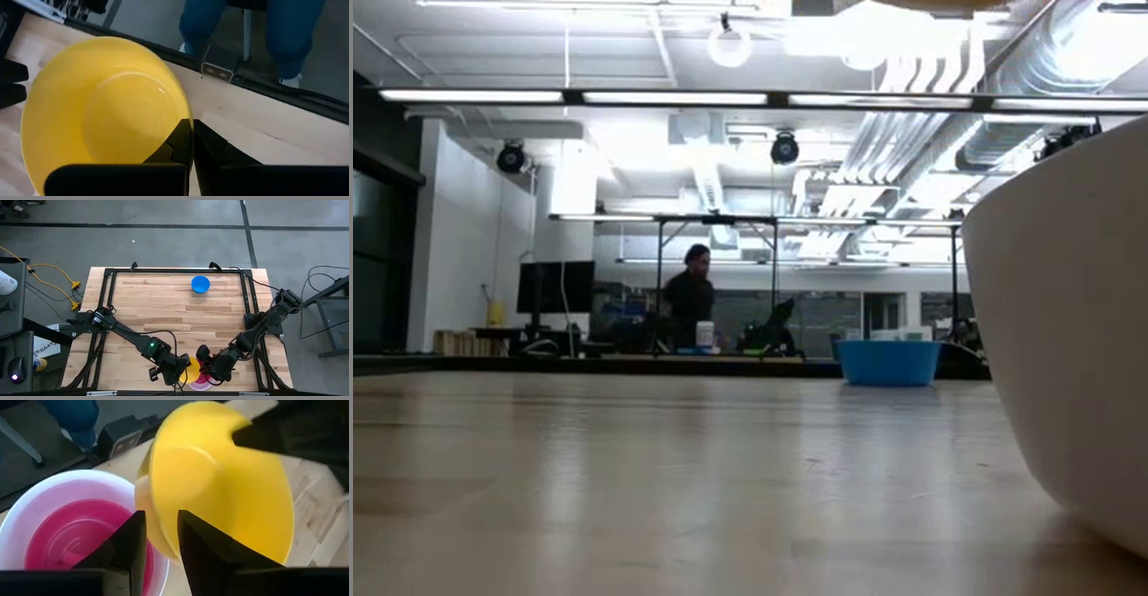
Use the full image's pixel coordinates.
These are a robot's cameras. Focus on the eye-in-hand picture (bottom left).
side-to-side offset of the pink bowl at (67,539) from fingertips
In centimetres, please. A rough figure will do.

left 9 cm

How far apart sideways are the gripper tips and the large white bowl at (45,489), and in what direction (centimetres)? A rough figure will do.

left 10 cm

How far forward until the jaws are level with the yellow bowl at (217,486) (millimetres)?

86 mm

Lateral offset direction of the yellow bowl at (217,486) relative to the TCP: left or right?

right

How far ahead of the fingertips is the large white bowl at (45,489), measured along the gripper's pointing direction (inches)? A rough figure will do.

4 in

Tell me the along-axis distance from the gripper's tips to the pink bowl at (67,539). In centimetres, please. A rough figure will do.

12 cm

